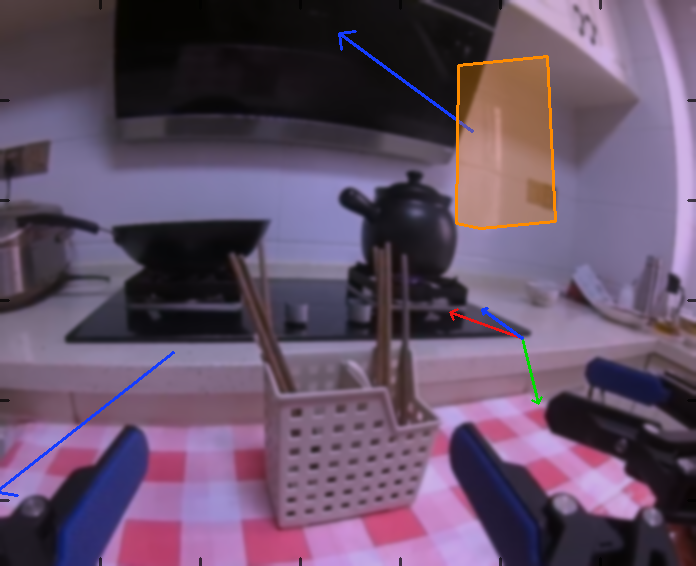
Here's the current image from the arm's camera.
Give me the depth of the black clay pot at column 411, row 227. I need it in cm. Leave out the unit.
70.8
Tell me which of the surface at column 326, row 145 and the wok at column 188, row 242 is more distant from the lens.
surface at column 326, row 145
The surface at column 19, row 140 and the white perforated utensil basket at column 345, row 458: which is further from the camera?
surface at column 19, row 140
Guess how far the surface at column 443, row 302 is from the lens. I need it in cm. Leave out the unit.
76.7
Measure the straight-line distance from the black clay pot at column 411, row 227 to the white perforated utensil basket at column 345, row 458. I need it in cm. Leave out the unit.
51.9
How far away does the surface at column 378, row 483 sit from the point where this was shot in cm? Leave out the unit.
29.1
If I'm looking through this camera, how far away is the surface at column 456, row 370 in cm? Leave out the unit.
50.4
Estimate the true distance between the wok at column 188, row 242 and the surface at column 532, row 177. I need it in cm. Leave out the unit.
122.5
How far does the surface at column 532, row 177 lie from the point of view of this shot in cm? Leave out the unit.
122.9
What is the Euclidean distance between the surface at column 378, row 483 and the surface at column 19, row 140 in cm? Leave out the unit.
118.7
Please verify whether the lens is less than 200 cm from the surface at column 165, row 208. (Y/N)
Y.
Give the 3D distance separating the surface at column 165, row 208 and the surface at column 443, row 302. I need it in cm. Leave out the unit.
72.7
